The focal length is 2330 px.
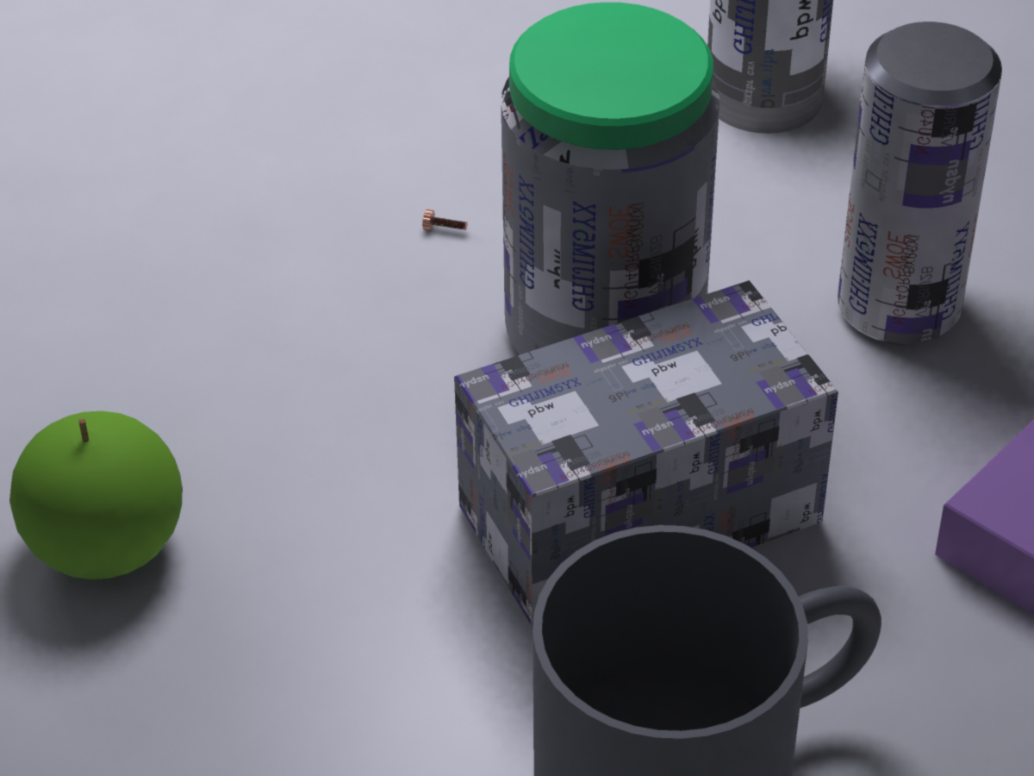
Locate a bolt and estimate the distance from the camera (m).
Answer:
(440,222), 1.039 m

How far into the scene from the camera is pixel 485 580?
2.942 feet

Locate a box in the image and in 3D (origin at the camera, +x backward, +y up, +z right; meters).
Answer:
[644,435], at (-0.849, -0.017, 0.047)

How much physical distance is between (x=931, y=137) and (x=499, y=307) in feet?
0.677

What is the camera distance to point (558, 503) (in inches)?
32.96

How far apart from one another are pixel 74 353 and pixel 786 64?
346mm

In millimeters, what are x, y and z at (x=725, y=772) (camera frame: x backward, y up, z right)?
(-761, -125, 68)

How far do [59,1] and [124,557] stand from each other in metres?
0.404

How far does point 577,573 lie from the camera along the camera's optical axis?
2.632 ft

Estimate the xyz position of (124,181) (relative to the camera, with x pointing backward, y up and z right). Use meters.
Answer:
(-1.070, 0.095, -0.180)

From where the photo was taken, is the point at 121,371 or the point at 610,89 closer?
the point at 610,89

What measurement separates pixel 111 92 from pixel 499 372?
33.7 centimetres

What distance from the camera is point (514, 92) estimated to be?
894 millimetres

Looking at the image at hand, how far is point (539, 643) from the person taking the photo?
771 millimetres

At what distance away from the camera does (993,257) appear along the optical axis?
3.370ft

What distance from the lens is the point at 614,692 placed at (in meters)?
0.852

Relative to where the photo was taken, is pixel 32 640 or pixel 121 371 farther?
pixel 121 371

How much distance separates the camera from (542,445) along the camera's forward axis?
84.6cm
